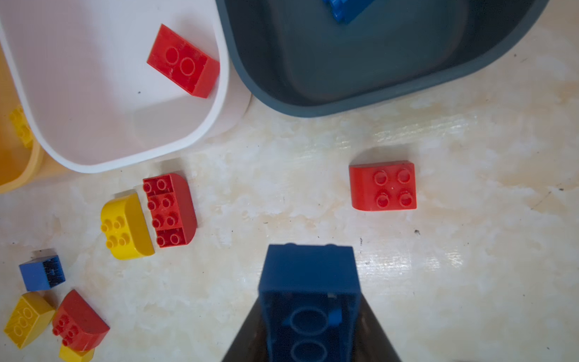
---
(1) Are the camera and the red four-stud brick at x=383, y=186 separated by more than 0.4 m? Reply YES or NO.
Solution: NO
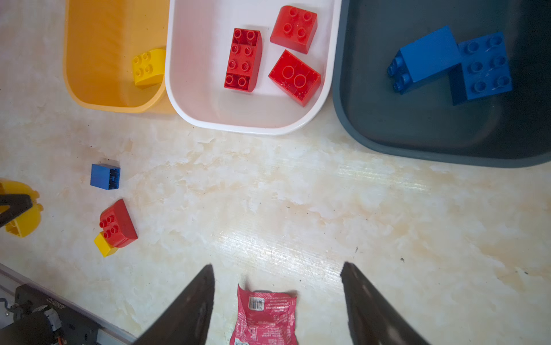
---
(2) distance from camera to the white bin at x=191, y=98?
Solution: The camera sees the white bin at x=191, y=98 at a depth of 0.213 m.
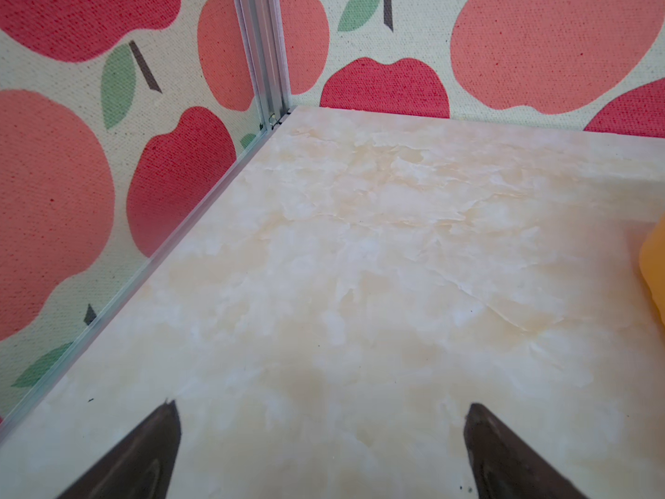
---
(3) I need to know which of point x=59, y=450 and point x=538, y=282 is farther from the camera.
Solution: Between point x=59, y=450 and point x=538, y=282, the one lying at greater depth is point x=538, y=282.
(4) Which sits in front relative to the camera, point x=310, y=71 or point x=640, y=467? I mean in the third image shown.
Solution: Between point x=310, y=71 and point x=640, y=467, the one that comes first in depth is point x=640, y=467.
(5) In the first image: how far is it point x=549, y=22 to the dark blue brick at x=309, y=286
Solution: As the crow flies, point x=549, y=22 to the dark blue brick at x=309, y=286 is 0.220 m.
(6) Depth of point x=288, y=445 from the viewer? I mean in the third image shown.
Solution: Measured from the camera, point x=288, y=445 is 0.167 m away.
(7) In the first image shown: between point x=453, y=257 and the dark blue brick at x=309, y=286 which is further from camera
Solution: Out of point x=453, y=257 and the dark blue brick at x=309, y=286, the one further from the camera is point x=453, y=257.
